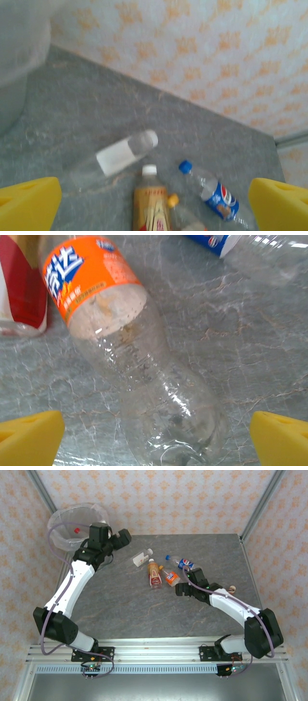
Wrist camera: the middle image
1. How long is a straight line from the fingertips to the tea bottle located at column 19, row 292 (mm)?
157 mm
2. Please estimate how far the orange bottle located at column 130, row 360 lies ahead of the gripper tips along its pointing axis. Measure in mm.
41 mm
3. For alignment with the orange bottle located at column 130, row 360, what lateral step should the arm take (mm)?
18 mm left
